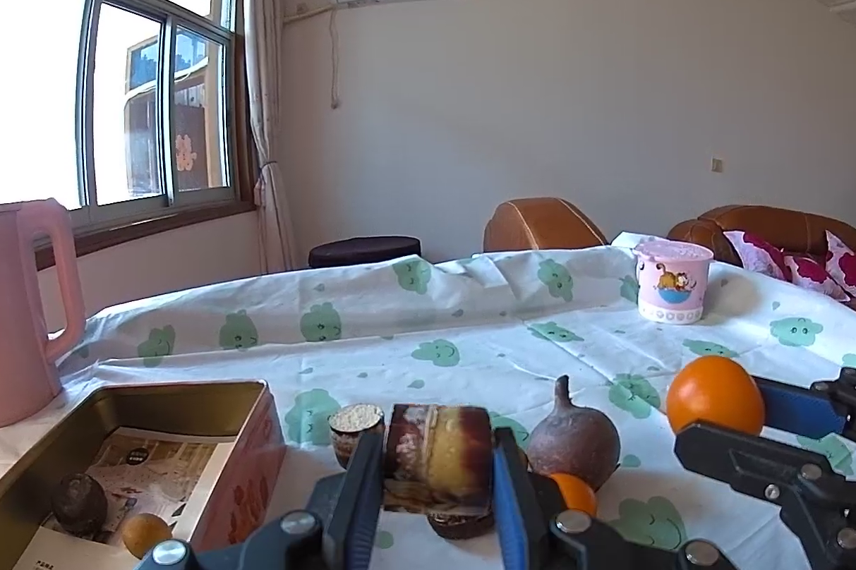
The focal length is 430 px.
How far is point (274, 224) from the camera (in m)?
2.25
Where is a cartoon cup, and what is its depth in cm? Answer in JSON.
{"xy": [673, 271], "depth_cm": 43.5}
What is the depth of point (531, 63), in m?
2.21
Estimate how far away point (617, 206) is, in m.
2.48
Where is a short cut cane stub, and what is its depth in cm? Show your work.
Location: (438, 449)
Endpoints: (436, 513), (441, 405)
Apparent size = √((441 - 436)² + (513 - 405)²) = 108 px
True size ≈ 3.0 cm
Depth = focal length × true size / apparent size = 430 × 3.0 / 108 = 11.9 cm
